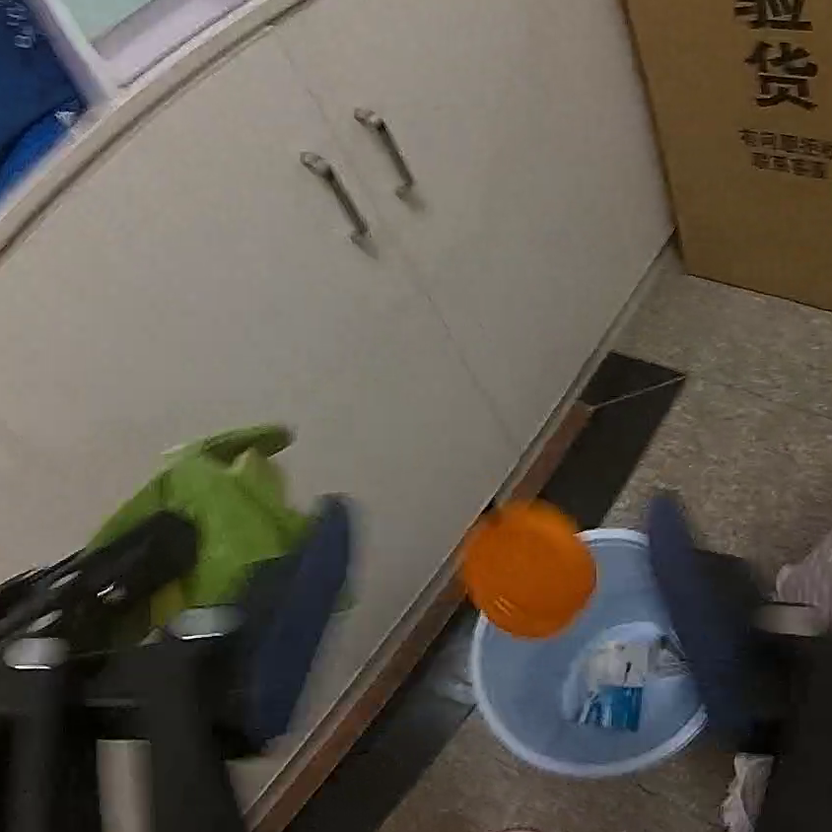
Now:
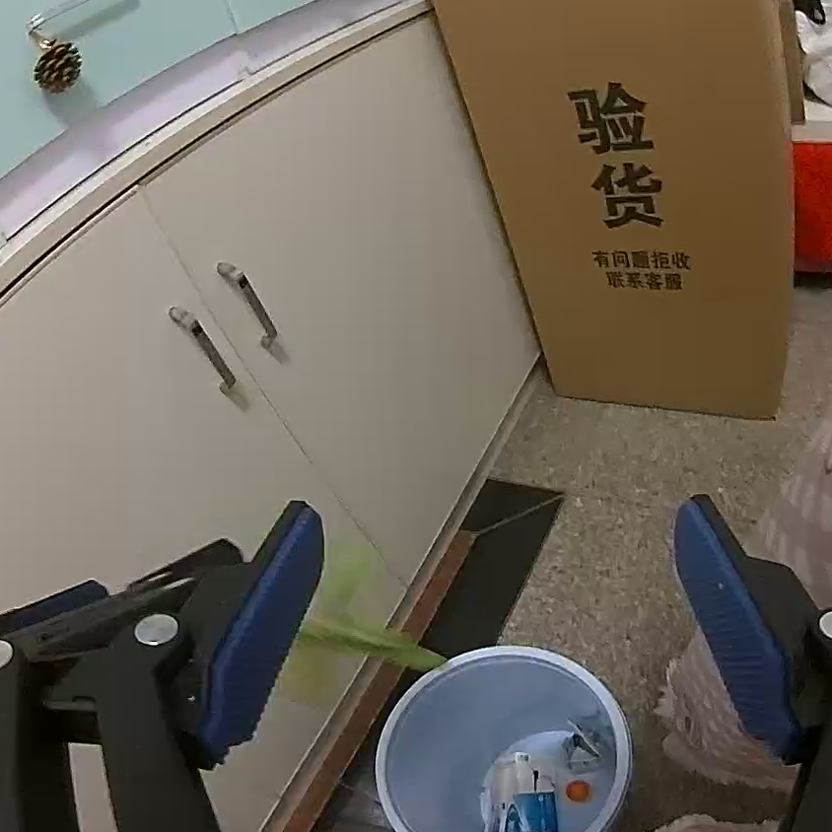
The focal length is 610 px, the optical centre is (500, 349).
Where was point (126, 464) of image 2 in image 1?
[245, 314]
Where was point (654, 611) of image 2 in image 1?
[762, 510]
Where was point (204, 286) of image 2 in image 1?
[340, 130]
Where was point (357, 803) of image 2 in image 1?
[439, 675]
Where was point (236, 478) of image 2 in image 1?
[360, 332]
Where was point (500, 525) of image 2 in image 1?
[618, 401]
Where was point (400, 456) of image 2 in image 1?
[528, 320]
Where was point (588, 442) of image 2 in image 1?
[714, 325]
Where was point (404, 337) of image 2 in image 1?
[543, 197]
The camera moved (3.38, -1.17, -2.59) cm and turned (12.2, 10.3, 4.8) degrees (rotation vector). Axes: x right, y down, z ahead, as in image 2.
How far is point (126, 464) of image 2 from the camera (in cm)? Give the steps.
Same point in image 1: (245, 314)
Lens distortion: too large to triangulate
Depth by eye ≈ 46.5 cm
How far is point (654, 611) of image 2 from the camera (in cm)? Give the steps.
Same point in image 1: (762, 510)
Lens distortion: too large to triangulate
Depth by eye ≈ 80.1 cm
